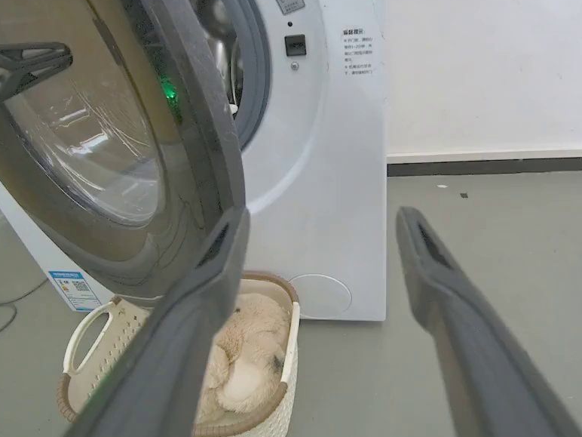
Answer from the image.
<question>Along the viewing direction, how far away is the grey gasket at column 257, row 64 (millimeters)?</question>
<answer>About 417 millimeters.</answer>
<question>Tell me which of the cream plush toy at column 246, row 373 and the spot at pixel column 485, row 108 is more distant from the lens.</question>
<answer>The spot at pixel column 485, row 108.</answer>
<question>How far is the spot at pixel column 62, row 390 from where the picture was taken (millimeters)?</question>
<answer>About 479 millimeters.</answer>
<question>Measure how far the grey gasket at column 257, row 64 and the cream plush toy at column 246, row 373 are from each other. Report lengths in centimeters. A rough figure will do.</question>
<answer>About 38 centimeters.</answer>
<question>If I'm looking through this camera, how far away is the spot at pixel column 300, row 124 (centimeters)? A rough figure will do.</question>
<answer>About 45 centimeters.</answer>
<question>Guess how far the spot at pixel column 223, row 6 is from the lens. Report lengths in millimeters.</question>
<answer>About 401 millimeters.</answer>
